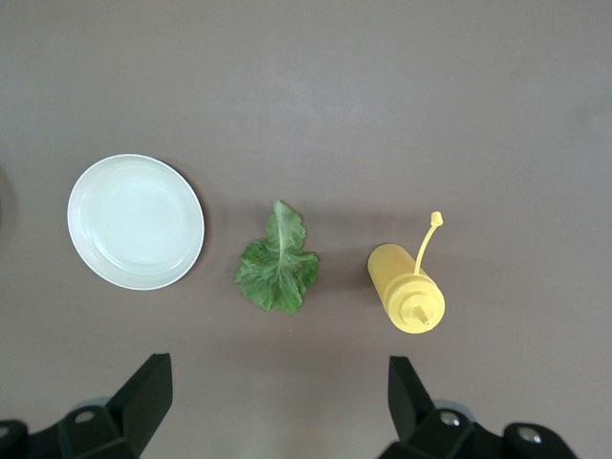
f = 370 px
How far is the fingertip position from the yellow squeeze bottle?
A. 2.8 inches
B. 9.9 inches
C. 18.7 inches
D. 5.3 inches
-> B
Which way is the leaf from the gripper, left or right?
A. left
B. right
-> A
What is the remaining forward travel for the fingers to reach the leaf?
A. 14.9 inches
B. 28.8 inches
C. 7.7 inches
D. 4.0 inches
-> A
